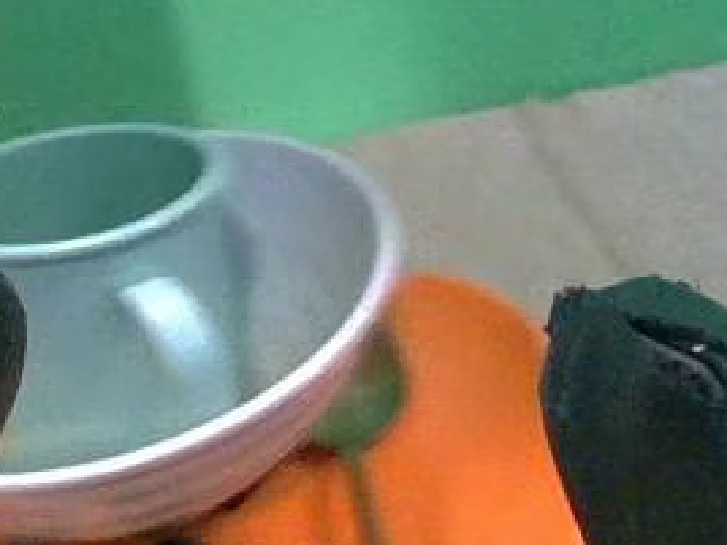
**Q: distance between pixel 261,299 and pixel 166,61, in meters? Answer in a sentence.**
A straight line from pixel 261,299 to pixel 166,61 would be 0.178 meters long.

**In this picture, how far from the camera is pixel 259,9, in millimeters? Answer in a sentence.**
Pixel 259,9 is at a depth of 445 millimeters.

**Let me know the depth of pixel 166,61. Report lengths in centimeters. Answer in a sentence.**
Pixel 166,61 is at a depth of 44.7 centimeters.

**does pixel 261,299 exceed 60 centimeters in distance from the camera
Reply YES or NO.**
NO

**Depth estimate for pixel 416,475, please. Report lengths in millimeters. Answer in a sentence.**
The z-distance from the camera to pixel 416,475 is 301 millimeters.

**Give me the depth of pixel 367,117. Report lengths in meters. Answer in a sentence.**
Seen from the camera, pixel 367,117 lies at a depth of 0.481 meters.

